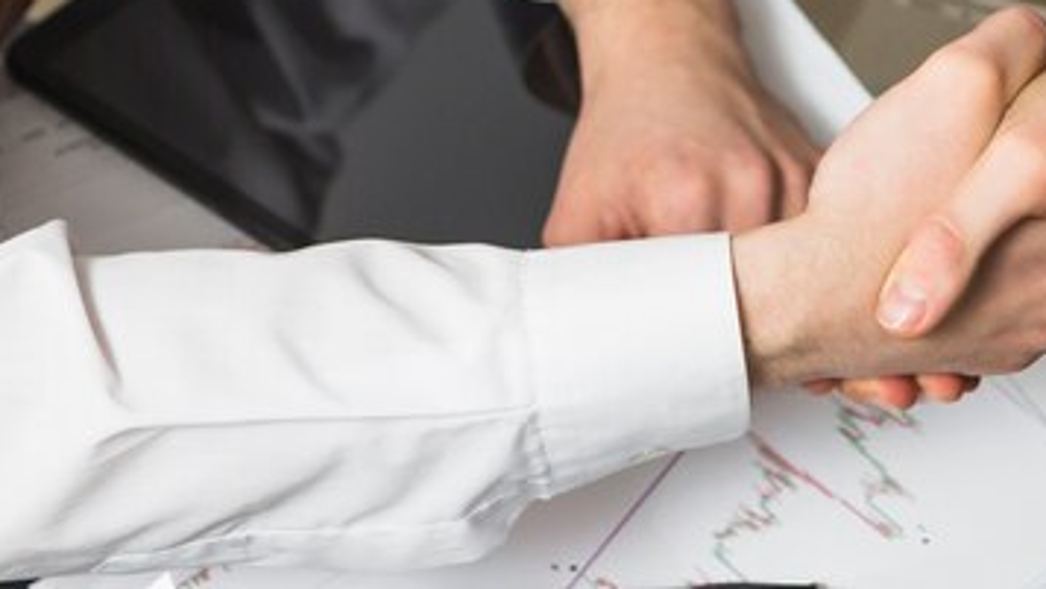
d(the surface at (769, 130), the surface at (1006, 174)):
0.1 meters
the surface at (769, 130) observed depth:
1.2 meters
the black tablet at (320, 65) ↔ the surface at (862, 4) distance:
0.2 meters
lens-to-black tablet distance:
1.3 meters
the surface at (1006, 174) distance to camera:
1.1 meters
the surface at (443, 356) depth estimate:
1.1 meters
